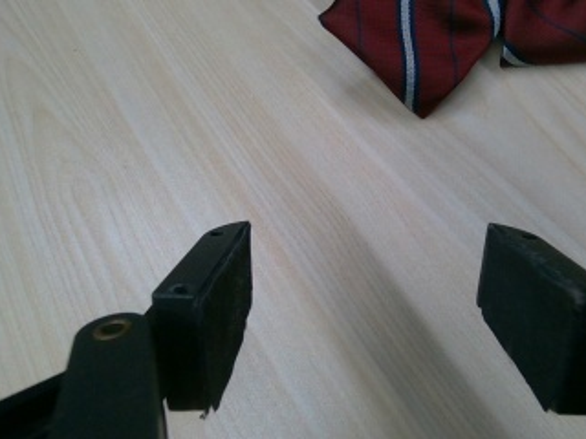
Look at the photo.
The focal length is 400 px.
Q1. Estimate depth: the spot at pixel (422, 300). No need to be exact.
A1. 15 cm.

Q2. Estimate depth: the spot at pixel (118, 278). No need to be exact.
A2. 18 cm.

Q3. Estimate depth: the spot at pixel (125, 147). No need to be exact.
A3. 20 cm.

